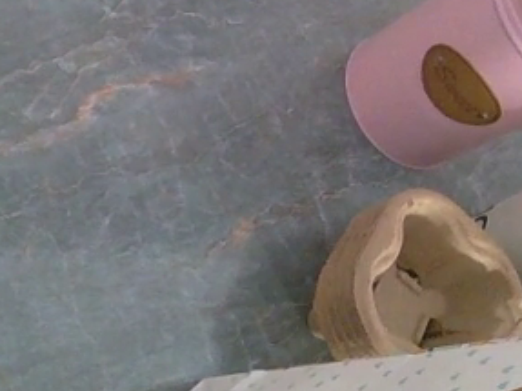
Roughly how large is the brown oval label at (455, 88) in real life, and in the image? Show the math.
Physical size ≈ 5.6 cm
Opposite edges: (423, 56), (490, 123)
Size in the image = √((490 − 423)² + (123 − 56)²) = 95 px
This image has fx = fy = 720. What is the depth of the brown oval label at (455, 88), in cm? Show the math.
Depth = focal length × physical size ÷ size in the image = 720 × 5.6 ÷ 95 = 42.4 cm
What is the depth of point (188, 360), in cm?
36.8
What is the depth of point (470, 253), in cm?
39.7
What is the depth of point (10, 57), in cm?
38.5
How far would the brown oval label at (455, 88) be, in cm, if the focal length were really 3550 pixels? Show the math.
Depth = focal length × physical size ÷ size in the image = 3550 × 5.6 ÷ 95 = 209.3 cm
